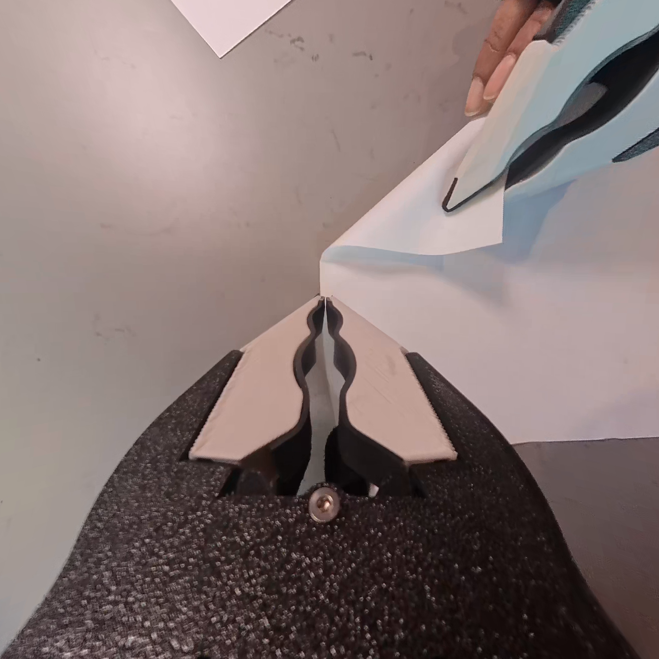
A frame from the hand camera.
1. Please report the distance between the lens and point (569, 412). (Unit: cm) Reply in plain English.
From the viewpoint of this photo, point (569, 412) is 18 cm away.
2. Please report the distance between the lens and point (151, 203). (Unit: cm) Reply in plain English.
From the viewpoint of this photo, point (151, 203) is 15 cm away.
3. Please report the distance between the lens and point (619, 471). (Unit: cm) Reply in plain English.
From the viewpoint of this photo, point (619, 471) is 18 cm away.
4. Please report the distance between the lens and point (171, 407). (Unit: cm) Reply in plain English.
From the viewpoint of this photo, point (171, 407) is 8 cm away.
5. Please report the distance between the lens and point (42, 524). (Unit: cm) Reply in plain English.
From the viewpoint of this photo, point (42, 524) is 15 cm away.
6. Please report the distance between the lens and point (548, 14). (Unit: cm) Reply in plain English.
From the viewpoint of this photo, point (548, 14) is 11 cm away.
